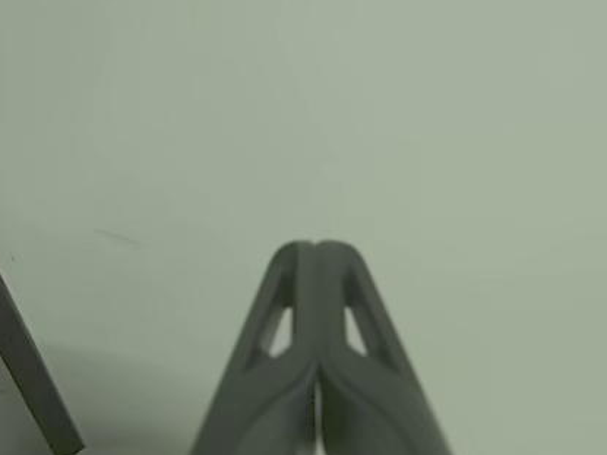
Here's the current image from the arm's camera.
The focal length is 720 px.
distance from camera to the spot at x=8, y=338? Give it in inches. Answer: 30.8in
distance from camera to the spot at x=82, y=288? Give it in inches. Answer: 28.5in
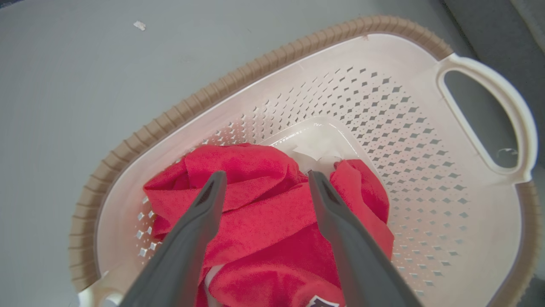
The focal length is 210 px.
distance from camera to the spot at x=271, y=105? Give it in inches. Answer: 7.5in
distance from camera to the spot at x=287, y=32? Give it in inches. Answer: 12.3in
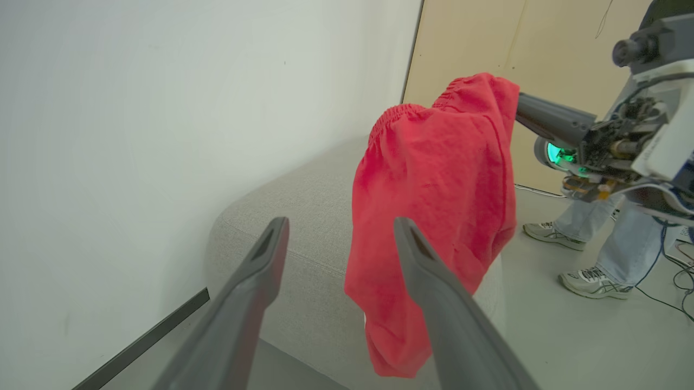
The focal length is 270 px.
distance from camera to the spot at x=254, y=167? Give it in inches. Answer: 27.7in
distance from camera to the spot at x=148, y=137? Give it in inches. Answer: 16.9in
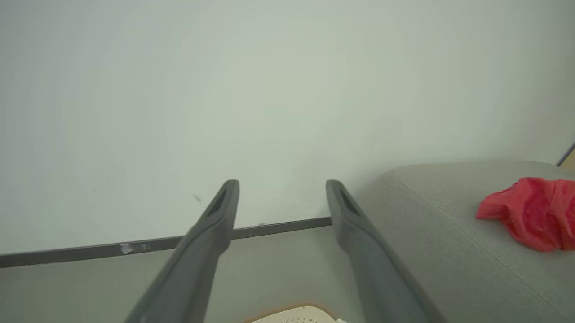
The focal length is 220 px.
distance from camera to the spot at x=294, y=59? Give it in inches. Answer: 17.7in
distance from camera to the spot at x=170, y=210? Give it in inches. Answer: 21.9in
